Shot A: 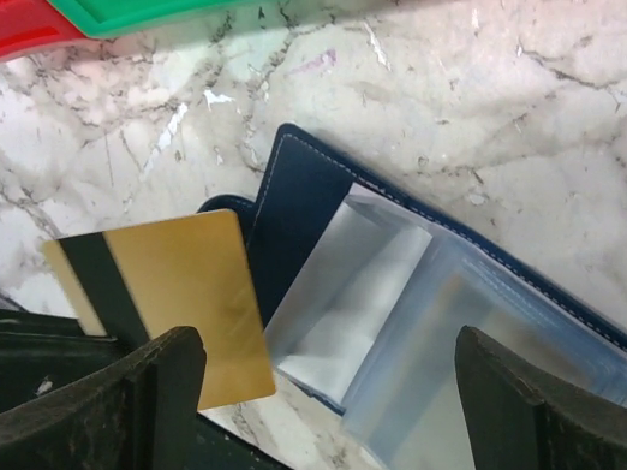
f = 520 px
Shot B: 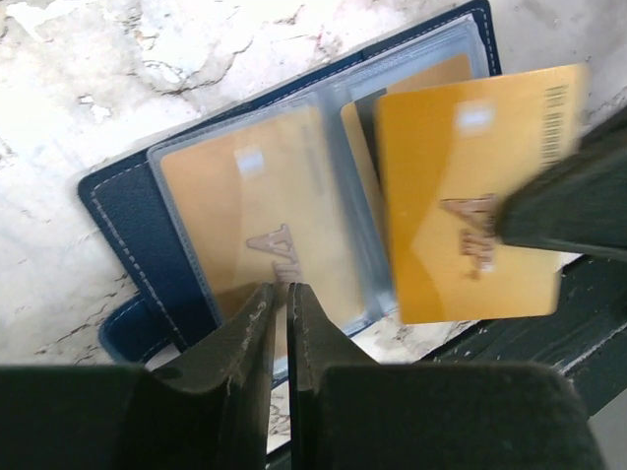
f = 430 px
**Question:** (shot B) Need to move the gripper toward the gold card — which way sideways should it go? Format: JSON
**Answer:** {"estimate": "right"}

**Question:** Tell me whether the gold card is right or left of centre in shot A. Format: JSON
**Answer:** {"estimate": "left"}

